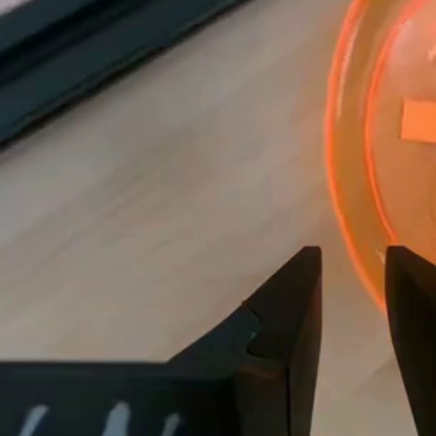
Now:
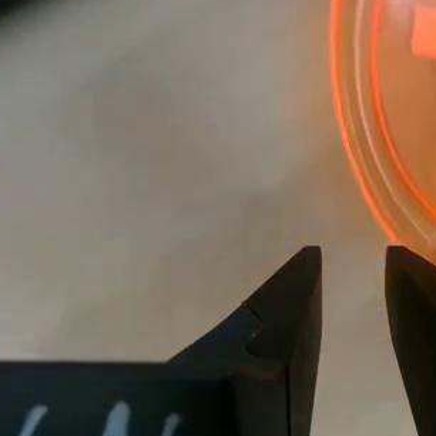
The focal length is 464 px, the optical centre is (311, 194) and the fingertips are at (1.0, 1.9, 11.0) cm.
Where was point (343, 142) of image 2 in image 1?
[336, 217]
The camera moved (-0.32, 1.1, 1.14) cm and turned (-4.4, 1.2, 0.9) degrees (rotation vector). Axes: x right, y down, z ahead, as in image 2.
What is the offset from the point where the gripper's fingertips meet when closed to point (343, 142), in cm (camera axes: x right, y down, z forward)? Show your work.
In image 1: (336, 217)
Lens distortion: small
With the camera's turn undone = (336, 217) rotated by (4.4, -1.2, -0.9) degrees = (326, 181)
Shift in y = 181 - 142 = 39 px
Pixels from centre = 181 - 194 = -13 px
Depth = (focal length · move down - pixels from centre · move ahead) / shift = (464 · 1.1 - (-13) · 1.14) / 39 = (510.4 - (-14.82)) / 39 = 525.22 / 39 = 13.5 cm
Right of the camera = (x - centre x) · depth / focal length = (343 - 311) · 13.5 / 464 = 0.9 cm
Down from the camera = (y - centre y) · depth / focal length = (142 - 194) · 13.5 / 464 = -1.5 cm
Offset = (right, down, depth) - fingertips = (0.9, -1.5, 13.5) - (1.0, 1.9, 11.0) = (-0.1, -3.4, 2.5) cm
Between the fingers? no
